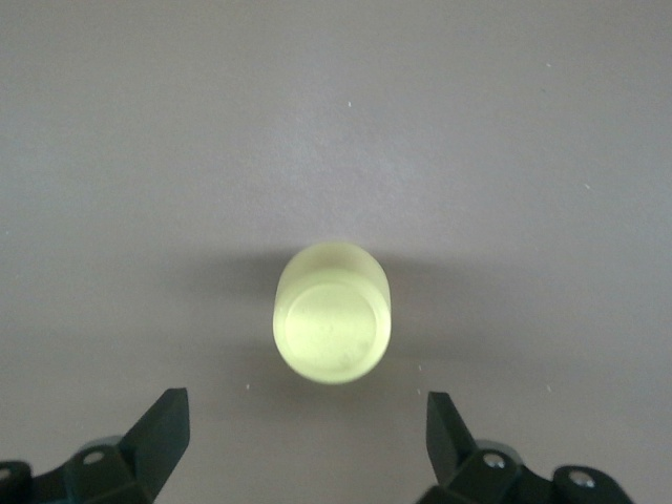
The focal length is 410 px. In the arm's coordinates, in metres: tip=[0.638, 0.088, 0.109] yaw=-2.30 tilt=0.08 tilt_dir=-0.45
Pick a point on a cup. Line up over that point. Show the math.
Cup: at (332, 324)
Going straight down, the gripper lands at: (316, 376)
Error right in the picture ≈ 0.008 m
Error up in the picture ≈ 0.026 m
Picture right, in the arm's axes = (cos(yaw), sin(yaw)) = (cos(-2.30), sin(-2.30)) = (-0.666, -0.746)
Picture up, in the arm's axes = (-sin(yaw), cos(yaw)) = (0.746, -0.666)
Move = error right × picture right + error up × picture up = 0.008 × (-0.666, -0.746) + 0.026 × (0.746, -0.666) = (0.014, -0.023) m
Target = tip + move = (0.638, 0.088) + (0.014, -0.023) = (0.652, 0.065) m
Length of the move = √(0.014² + (-0.023)²) = 0.027 m
Already lined up (within 0.02 m)? 0.027 ≥ 0.02, so no
